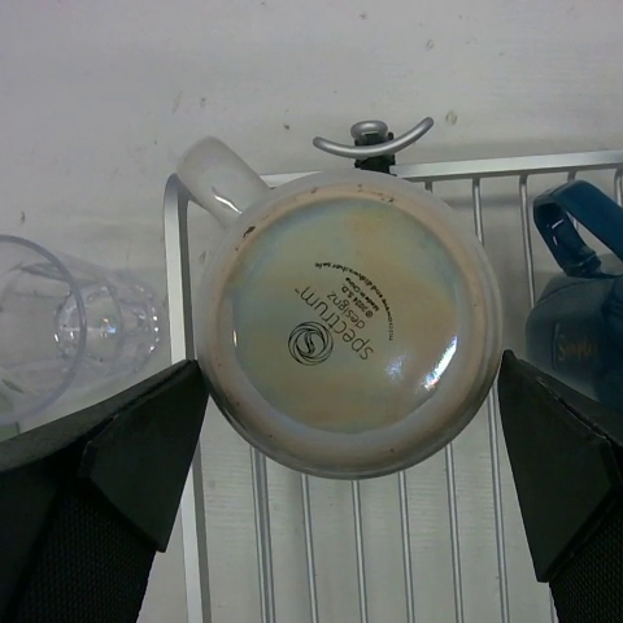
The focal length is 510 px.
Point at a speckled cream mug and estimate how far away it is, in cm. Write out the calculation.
Position in the image: (348, 344)
Opposite edges: (332, 173), (364, 476)
Size in pixels = sqrt((364 - 332)^2 + (476 - 173)^2) = 305 px
Real size: about 8.1 cm
Distance from the camera = focal length * real size / size in pixels = 510 * 8.1 / 305 = 13.5 cm
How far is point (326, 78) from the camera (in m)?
0.302
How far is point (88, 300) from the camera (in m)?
0.225
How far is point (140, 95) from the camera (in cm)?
30.8
